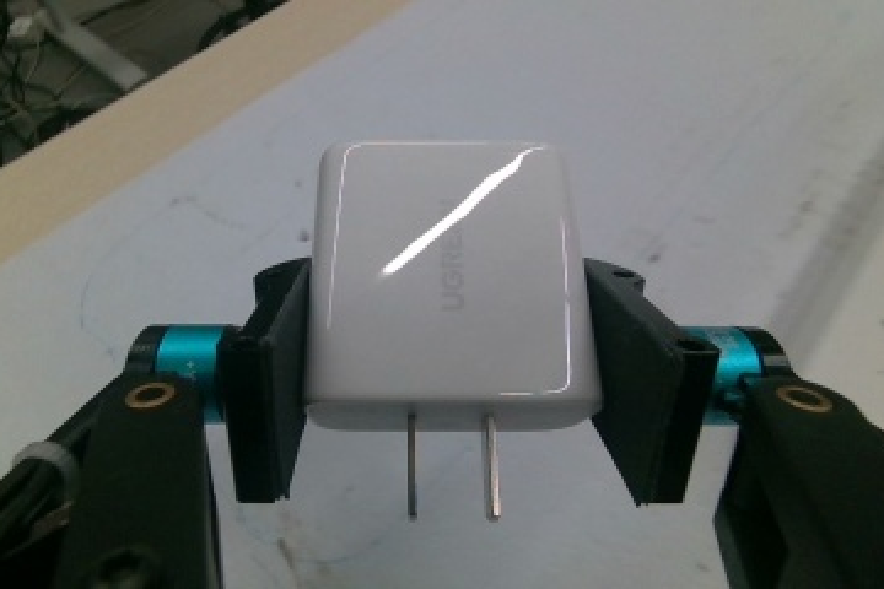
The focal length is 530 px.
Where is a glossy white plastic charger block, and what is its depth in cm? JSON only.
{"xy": [450, 337], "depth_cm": 9.1}
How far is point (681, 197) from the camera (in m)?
0.237
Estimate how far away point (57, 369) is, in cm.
20.7
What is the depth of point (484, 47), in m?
0.301
